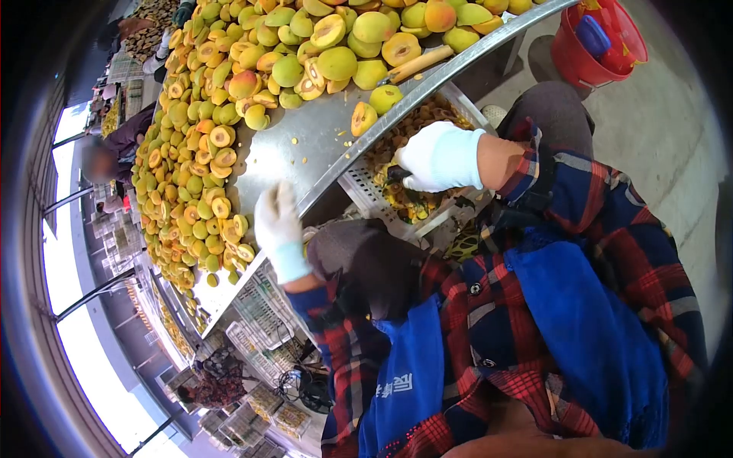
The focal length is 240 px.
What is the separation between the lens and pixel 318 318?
333 millimetres

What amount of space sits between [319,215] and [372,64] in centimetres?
73.1

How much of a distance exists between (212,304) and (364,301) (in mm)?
994

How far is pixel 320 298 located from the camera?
32.8cm

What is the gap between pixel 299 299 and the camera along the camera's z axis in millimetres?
327

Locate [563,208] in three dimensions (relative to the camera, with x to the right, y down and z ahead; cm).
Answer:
(19.9, -2.9, 19.2)

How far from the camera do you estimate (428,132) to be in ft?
0.865

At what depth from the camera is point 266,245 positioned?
1.049 ft

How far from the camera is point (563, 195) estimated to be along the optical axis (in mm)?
184

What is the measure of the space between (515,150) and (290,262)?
31.5 cm

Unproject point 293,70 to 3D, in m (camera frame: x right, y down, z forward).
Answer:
(-0.150, -0.296, 0.324)

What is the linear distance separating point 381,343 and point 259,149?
0.508 meters

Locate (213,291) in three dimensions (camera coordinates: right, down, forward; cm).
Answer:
(-76.3, 26.3, 87.9)

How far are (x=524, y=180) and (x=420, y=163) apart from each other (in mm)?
125

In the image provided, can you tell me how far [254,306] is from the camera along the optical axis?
1.125 meters

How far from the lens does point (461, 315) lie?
0.218m

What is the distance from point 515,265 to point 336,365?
283mm

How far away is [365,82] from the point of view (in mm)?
333
